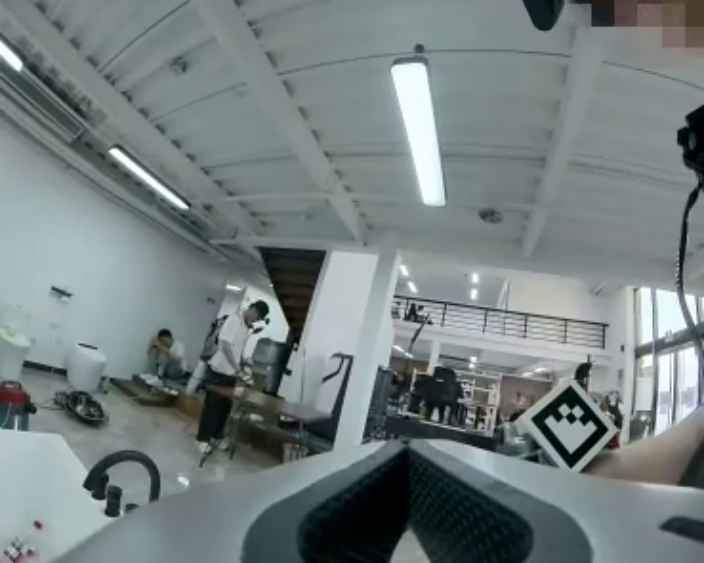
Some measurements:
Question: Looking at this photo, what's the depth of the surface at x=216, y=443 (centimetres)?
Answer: 264.7 cm

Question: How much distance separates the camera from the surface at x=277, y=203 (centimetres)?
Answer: 368.6 cm

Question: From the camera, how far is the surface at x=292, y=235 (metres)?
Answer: 4.053 m

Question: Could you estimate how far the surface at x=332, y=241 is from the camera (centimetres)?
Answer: 377.5 cm

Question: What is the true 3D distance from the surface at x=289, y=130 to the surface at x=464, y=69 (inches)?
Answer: 52.5 in

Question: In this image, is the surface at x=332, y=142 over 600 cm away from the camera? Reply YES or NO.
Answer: NO

